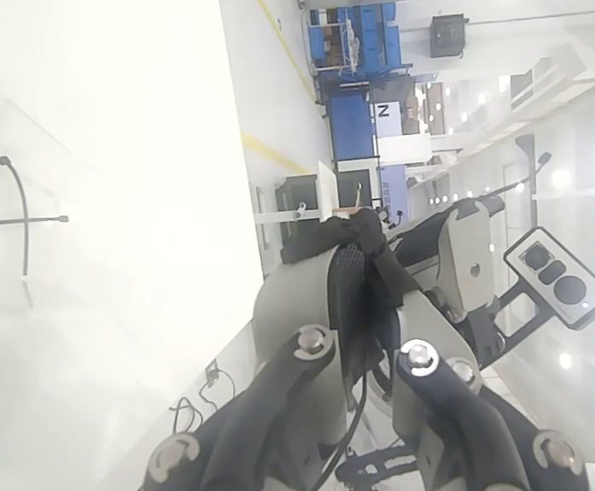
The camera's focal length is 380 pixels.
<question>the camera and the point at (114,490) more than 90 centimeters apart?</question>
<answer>yes</answer>
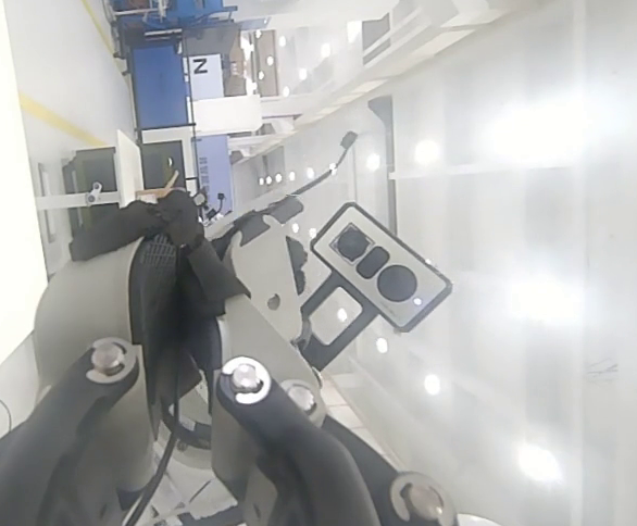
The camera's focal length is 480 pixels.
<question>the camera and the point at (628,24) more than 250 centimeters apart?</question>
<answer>yes</answer>
